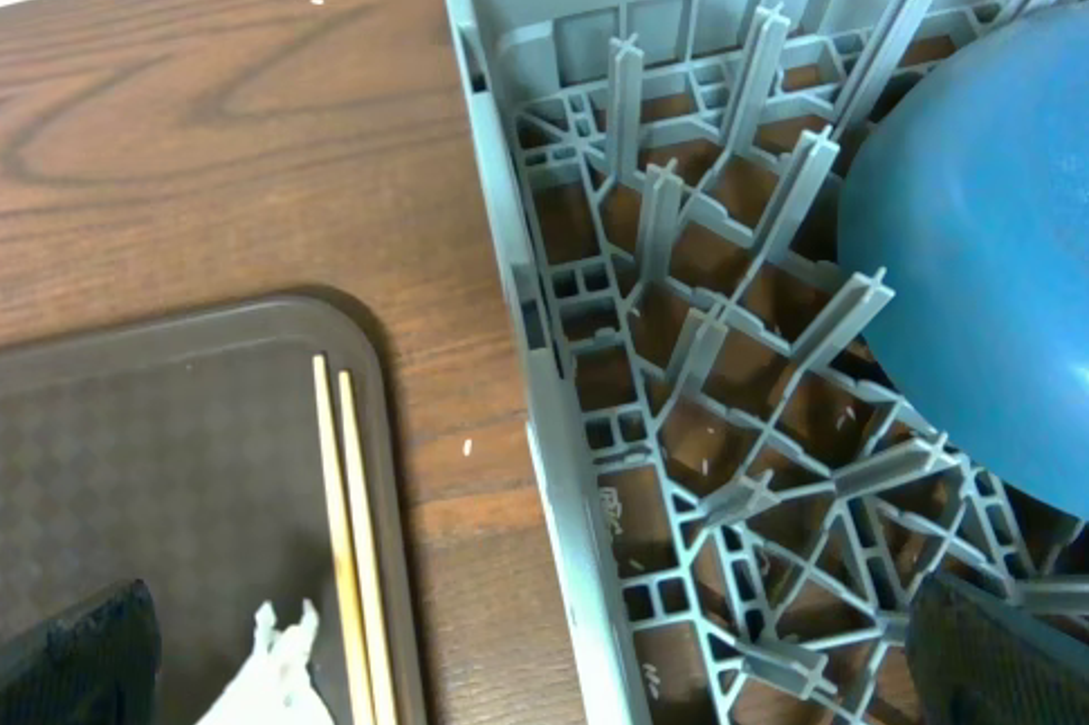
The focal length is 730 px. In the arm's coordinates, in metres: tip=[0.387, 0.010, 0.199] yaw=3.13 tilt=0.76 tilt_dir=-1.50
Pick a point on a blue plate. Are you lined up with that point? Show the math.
Blue plate: pixel (1051, 200)
Where the gripper would land if it went straight down: (571, 630)
Gap right in the image: about 0.148 m
Gap up in the image: about 0.123 m
Image right, in the arm's axes = (cos(yaw), sin(yaw)) = (cos(3.13), sin(3.13)) = (-1.000, 0.012)
Image up, in the arm's axes = (-sin(yaw), cos(yaw)) = (-0.012, -1.000)
Move = gap right * image right + gap up * image up = 0.148 * (-1.000, 0.012) + 0.123 * (-0.012, -1.000) = (-0.149, -0.121) m
Goal = tip + move = (0.387, 0.010) + (-0.149, -0.121) = (0.238, -0.111) m
Distance to move = sqrt((-0.149)^2 + (-0.121)^2) = 0.192 m
Lined up (within 0.02 m)? 0.192 >= 0.02, so no
